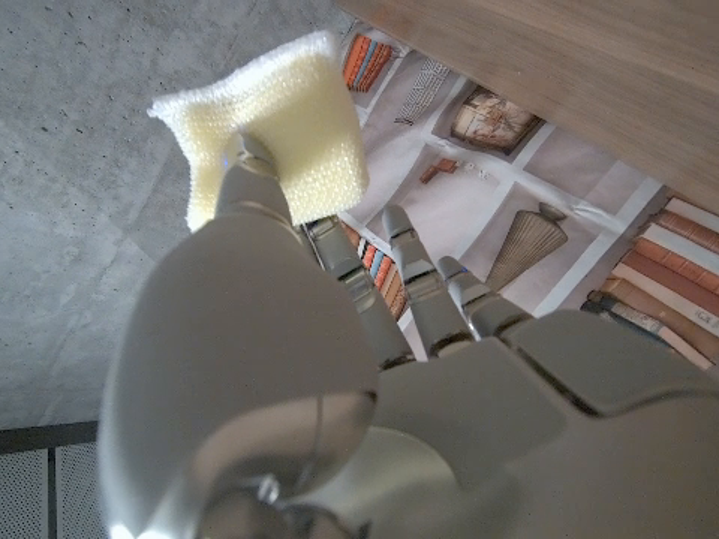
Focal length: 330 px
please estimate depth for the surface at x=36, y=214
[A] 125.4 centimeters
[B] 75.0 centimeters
[B] 75.0 centimeters
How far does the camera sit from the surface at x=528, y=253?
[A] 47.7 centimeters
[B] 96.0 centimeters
[A] 47.7 centimeters
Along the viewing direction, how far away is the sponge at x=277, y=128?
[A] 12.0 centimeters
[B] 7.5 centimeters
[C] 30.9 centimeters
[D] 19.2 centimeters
[A] 12.0 centimeters
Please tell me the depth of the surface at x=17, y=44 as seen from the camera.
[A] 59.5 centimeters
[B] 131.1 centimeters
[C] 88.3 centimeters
[A] 59.5 centimeters
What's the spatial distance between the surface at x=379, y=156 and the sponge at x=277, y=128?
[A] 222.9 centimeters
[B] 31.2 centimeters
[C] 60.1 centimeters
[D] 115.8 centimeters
[C] 60.1 centimeters
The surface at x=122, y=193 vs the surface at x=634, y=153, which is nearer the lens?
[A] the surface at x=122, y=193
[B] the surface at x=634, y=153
[B] the surface at x=634, y=153
